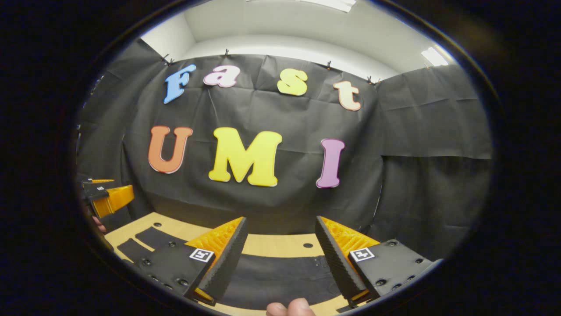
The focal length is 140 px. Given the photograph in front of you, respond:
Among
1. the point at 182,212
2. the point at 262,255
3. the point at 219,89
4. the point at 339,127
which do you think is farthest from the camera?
the point at 339,127

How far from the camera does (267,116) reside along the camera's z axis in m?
0.81

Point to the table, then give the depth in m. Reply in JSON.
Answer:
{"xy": [271, 245], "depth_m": 0.605}

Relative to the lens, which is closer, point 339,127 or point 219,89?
point 219,89

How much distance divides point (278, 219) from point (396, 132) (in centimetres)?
114.9

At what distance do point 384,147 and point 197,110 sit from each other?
54.35 inches

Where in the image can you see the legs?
(147, 239)

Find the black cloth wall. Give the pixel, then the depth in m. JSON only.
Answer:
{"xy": [271, 202], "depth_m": 0.730}

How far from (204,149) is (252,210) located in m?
0.46

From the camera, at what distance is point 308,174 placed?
2.613 ft

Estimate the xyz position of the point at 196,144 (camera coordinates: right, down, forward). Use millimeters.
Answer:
(-478, -107, 693)

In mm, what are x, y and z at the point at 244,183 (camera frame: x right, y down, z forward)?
(-194, 132, 716)

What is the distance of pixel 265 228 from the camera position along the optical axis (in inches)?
29.01

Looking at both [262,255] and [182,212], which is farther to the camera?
[182,212]

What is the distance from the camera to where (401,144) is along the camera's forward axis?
0.78 meters

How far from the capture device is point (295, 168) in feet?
2.60

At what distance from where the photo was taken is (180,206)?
0.62 m

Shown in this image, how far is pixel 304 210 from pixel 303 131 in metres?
0.54

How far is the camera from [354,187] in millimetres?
865

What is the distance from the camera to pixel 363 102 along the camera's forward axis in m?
1.03
